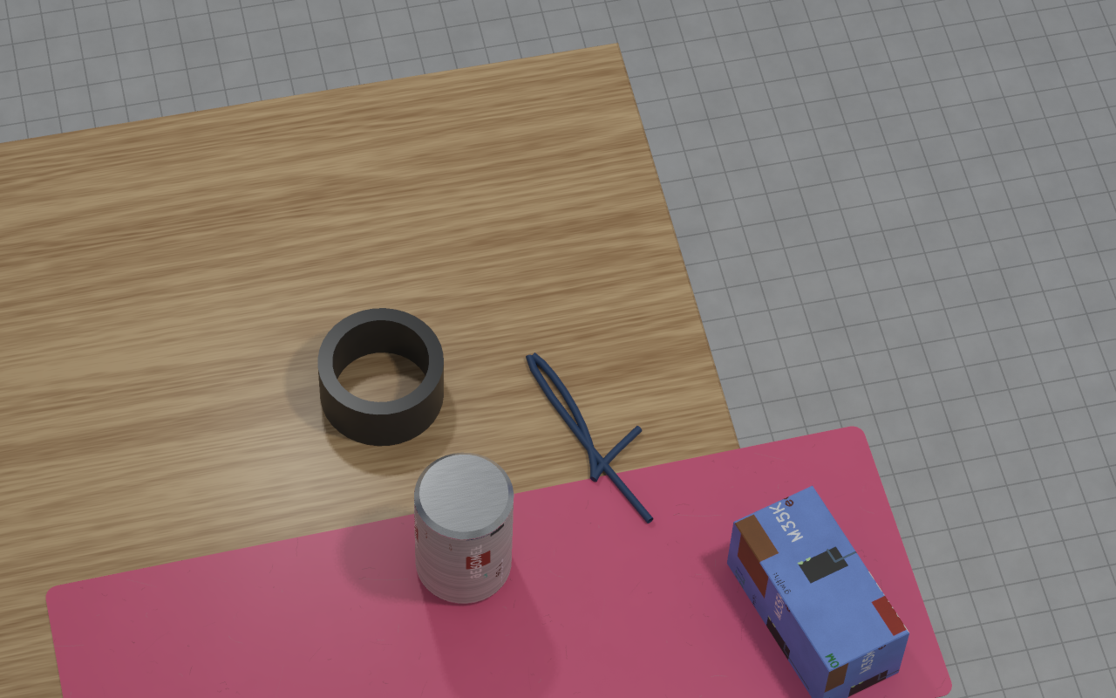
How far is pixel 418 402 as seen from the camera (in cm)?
233.3

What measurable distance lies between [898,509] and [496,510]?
3.477 ft

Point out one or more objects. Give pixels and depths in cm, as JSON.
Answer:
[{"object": "can", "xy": [463, 527], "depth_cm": 220.3}]

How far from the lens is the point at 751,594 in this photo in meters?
2.291

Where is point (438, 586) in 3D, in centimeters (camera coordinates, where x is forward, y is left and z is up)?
(227.5, 9.0, -18.0)

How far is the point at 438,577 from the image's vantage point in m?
2.263

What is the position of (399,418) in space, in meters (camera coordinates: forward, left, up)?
(2.336, 0.123, -0.054)

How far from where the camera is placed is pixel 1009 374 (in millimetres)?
3284

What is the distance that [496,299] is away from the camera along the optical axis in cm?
244.4

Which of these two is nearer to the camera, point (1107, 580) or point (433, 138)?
point (433, 138)

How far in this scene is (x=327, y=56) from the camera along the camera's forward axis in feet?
11.457

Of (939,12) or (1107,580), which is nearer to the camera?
(1107,580)

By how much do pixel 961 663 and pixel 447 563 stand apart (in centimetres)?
100.4

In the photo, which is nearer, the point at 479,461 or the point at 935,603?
the point at 479,461

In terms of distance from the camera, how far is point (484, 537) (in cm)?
220.7

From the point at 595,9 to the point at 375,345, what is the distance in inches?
48.08

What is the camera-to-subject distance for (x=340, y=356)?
2382mm

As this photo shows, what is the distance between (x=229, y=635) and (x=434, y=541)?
18.3 cm
